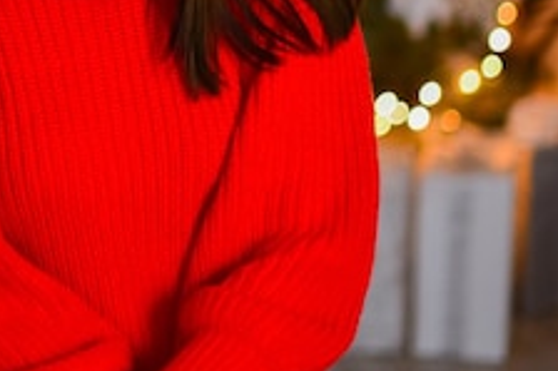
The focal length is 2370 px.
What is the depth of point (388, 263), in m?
3.605
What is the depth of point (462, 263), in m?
3.574
